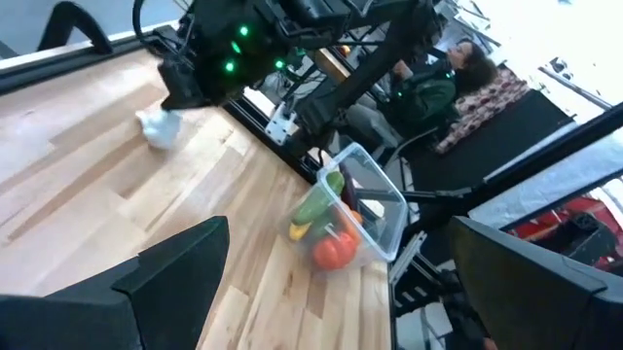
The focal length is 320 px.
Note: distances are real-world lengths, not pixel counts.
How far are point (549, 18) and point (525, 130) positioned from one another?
84.34 inches

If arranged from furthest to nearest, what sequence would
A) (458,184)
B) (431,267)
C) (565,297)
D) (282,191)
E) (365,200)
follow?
1. (458,184)
2. (431,267)
3. (365,200)
4. (282,191)
5. (565,297)

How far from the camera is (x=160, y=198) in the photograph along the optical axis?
0.45 m

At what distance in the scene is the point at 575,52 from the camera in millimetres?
4103

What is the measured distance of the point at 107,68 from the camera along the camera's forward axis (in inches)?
20.21

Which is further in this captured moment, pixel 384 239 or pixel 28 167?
pixel 384 239

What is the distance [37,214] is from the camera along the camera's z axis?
1.089 feet

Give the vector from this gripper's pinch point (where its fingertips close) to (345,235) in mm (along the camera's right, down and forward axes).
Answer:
(42, 76, 407)

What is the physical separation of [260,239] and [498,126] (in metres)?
3.70

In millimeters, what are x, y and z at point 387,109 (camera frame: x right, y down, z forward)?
(431, -396, 1825)

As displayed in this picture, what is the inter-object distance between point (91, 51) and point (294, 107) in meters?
0.47

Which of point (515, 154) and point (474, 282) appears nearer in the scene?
point (474, 282)

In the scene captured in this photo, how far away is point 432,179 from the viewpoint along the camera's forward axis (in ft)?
12.13

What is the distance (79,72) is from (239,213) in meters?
0.32

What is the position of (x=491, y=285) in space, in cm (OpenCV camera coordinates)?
(4.8, 2.9, 8.5)

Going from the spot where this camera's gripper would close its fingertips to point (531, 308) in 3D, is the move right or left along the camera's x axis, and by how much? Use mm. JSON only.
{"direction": "right", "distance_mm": 40}

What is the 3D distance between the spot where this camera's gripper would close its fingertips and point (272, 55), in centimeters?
33.7

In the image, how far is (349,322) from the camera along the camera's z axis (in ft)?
1.89

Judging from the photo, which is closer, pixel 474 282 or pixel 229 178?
pixel 474 282

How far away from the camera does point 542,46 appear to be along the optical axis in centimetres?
427.1

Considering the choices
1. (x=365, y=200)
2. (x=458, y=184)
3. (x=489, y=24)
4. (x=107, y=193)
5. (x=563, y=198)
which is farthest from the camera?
(x=489, y=24)

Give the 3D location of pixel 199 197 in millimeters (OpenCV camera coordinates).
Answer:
(-181, 32, 498)

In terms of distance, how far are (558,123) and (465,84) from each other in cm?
164.0

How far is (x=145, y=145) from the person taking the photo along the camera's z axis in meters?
0.48

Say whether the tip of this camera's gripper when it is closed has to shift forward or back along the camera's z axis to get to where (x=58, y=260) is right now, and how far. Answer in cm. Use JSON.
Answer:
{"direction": "forward", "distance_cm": 21.3}

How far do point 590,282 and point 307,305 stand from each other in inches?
20.01

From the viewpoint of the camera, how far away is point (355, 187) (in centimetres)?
74.1
